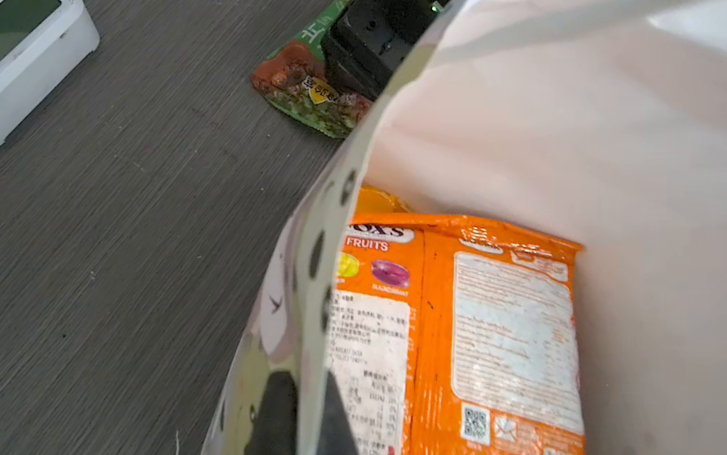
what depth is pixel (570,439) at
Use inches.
8.9 in
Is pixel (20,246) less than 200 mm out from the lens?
No
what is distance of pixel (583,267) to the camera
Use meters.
0.235 m
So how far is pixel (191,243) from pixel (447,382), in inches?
8.2 in
